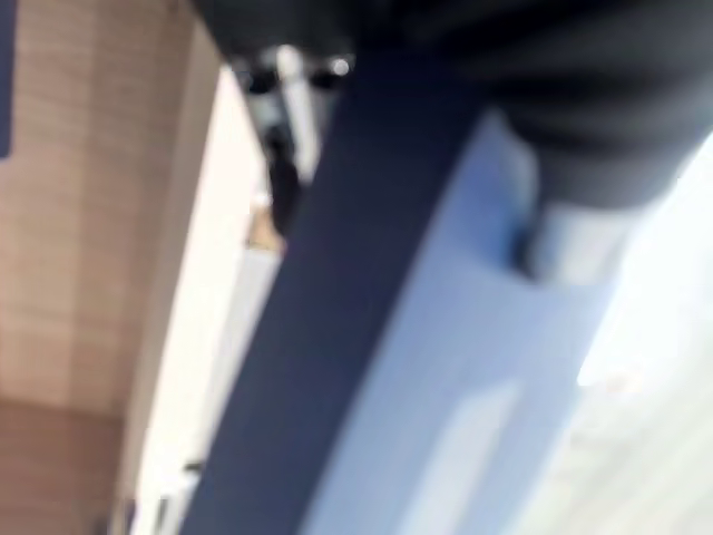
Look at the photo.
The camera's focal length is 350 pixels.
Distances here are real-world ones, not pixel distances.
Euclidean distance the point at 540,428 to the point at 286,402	10.6 centimetres
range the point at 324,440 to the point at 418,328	3.4 centimetres
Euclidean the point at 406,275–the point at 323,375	3.0 centimetres
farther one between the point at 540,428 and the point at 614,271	the point at 540,428
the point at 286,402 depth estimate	8.5 centimetres
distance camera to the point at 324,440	7.9 centimetres
